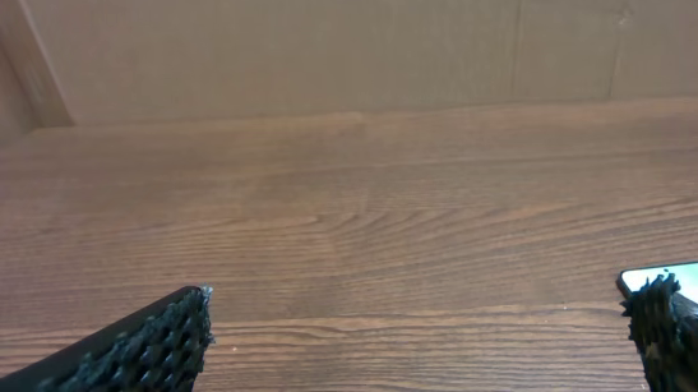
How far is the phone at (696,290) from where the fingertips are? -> The phone at (696,290) is located 288 millimetres from the end effector's fingertips.
